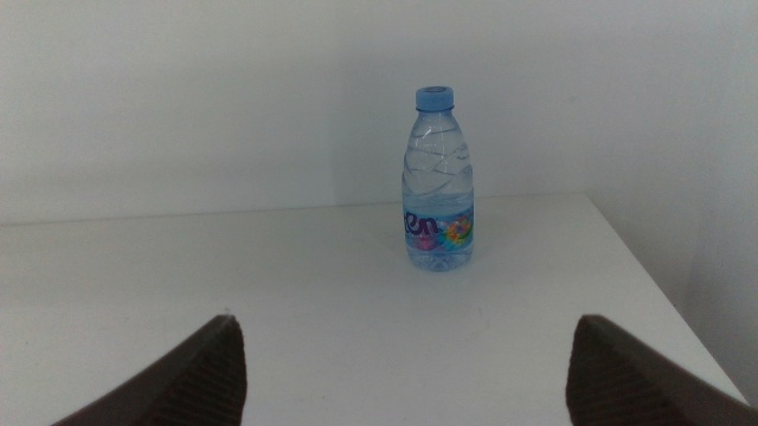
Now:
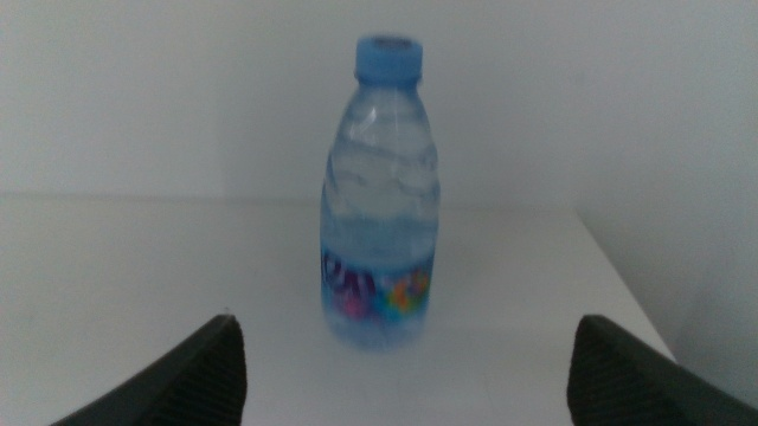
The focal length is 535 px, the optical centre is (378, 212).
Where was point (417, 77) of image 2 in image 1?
[452, 107]
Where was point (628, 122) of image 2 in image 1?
[610, 125]
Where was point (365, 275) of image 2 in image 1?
[431, 220]
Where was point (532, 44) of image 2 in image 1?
[532, 80]
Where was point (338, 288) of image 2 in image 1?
[415, 231]
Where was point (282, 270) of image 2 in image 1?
[380, 239]
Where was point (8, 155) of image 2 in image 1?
[203, 186]
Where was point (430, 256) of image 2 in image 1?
[470, 209]
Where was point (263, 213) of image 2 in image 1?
[363, 210]
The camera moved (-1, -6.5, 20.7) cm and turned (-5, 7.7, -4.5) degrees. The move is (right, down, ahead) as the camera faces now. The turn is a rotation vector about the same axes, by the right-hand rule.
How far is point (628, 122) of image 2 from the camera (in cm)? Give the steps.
In image 1: (610, 125)
Lens distortion: small
Without the rotation = (610, 125) rotated by (5, -7.7, 4.5) degrees = (539, 97)
Disparity in x = 539 − 628 = -89 px
Pixels from centre = 539 − 378 = 161 px
Depth = (focal length × move right − pixels from centre × move ahead) / disparity = (535 × (-1) − 161 × 20.7) / (-89) = (-535 − 3332.7) / (-89) = -3867.7 / (-89) = 43.5 cm
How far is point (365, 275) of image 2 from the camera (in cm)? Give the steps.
In image 1: (431, 220)
Lens distortion: small
Without the rotation = (431, 220) rotated by (5, -7.7, 4.5) degrees = (360, 175)
Disparity in y = 175 − 275 = -100 px
Pixels from centre = 175 − 212 = -37 px
Depth = (focal length × move down − pixels from centre × move ahead) / disparity = (535 × (-6.5) − (-37) × 20.7) / (-100) = (-3477.5 − (-765.9)) / (-100) = -2711.6 / (-100) = 27.1 cm
